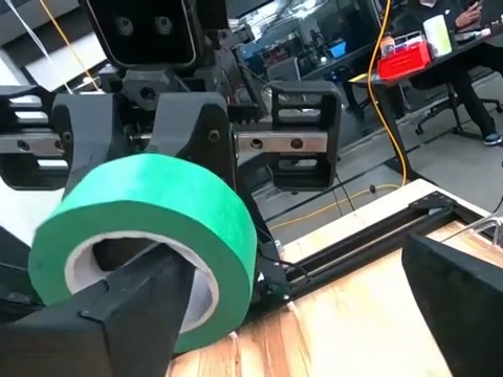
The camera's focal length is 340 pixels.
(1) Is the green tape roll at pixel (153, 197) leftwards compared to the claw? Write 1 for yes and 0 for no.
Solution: 1
